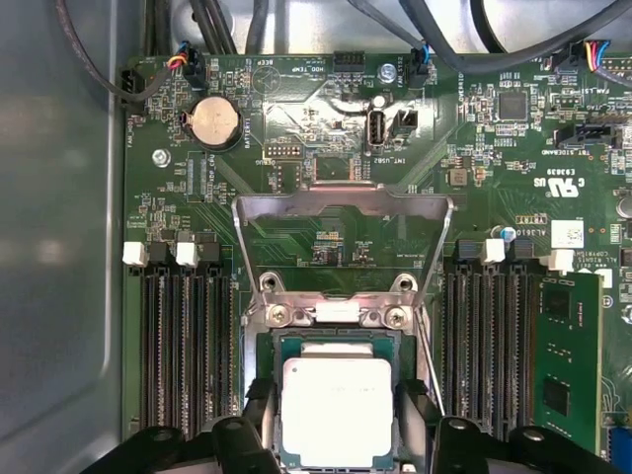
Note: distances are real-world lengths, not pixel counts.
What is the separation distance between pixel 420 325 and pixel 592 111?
0.11 metres

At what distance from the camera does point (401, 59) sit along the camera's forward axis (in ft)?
0.53

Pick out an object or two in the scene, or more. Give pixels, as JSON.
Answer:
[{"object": "cpu cover", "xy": [342, 195]}]

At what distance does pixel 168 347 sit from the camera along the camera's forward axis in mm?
161

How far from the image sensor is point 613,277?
0.519 feet

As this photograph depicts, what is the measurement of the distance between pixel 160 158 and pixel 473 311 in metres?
0.14

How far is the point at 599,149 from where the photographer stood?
0.523 ft

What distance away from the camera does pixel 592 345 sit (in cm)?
12.6

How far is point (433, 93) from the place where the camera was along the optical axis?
0.531ft

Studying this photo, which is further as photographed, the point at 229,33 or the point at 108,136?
the point at 229,33

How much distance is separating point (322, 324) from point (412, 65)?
4.23 inches

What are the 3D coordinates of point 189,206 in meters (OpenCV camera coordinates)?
(-0.052, -0.014, 0.164)

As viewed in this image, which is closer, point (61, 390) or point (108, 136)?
point (61, 390)

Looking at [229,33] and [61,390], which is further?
[229,33]

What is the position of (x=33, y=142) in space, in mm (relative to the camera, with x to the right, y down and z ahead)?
(-84, -30, 117)

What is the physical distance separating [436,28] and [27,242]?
14.6 cm

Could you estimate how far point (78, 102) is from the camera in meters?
0.14

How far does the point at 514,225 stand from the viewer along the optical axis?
0.16 meters
